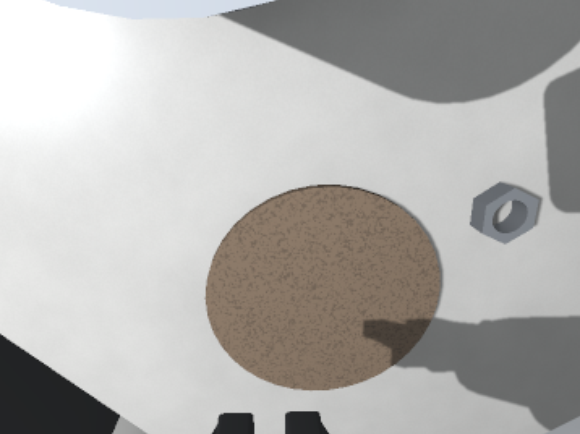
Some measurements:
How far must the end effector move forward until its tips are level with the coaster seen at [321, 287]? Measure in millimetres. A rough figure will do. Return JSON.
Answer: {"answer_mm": 74}
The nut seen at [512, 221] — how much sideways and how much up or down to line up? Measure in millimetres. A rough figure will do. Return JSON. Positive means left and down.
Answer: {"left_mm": -97, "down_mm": -34}
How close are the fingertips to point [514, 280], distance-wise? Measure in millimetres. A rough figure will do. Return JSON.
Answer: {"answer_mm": 133}
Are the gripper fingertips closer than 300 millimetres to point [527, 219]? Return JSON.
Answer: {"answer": true}
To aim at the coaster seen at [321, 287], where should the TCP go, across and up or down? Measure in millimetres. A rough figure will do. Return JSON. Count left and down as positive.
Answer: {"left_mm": -23, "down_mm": -5}
